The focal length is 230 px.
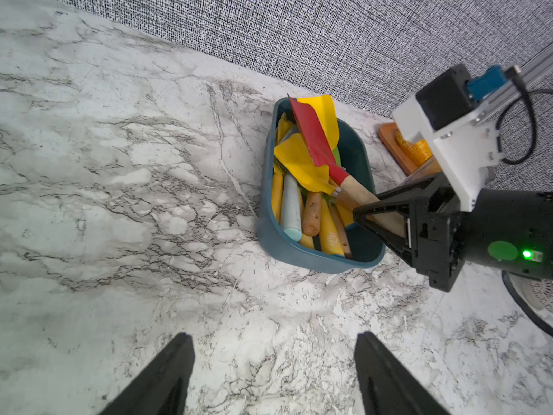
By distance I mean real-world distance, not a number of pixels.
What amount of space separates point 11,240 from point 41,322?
70mm

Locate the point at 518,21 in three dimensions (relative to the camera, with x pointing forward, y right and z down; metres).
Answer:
(0.521, 0.522, -0.376)

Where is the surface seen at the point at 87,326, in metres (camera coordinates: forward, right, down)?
(0.180, -0.152, 0.090)

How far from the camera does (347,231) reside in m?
0.326

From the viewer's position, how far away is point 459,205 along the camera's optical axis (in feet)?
0.570

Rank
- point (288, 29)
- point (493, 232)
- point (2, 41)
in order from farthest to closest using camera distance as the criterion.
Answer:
point (288, 29)
point (2, 41)
point (493, 232)

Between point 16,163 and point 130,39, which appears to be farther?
point 130,39

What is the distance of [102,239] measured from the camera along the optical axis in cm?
21.3

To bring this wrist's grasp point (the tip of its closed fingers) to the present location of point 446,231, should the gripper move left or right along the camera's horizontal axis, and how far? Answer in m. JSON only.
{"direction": "right", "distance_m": 0.124}

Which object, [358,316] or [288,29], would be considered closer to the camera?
[358,316]

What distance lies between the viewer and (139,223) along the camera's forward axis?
0.234m

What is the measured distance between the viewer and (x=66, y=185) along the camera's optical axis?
8.69 inches

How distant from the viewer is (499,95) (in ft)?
0.517

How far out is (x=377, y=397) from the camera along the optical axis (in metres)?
0.078

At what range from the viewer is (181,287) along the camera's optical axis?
0.224 m

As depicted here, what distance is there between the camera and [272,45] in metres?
0.453

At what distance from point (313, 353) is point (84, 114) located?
359mm

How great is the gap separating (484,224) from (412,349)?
221 mm

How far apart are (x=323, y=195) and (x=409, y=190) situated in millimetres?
114

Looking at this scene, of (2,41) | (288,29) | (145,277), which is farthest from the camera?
(288,29)

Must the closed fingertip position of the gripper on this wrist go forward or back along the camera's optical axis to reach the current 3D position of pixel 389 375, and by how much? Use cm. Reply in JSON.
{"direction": "back", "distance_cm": 2.4}

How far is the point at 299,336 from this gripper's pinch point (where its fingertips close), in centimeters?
17.8

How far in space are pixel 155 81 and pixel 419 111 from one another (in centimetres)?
33.8

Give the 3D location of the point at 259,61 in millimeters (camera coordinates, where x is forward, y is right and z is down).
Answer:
(470, -34, -273)

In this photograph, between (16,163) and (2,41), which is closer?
(16,163)

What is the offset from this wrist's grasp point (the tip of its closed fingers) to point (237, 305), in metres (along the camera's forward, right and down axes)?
(0.144, -0.038, 0.043)

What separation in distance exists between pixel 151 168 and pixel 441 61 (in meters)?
0.673
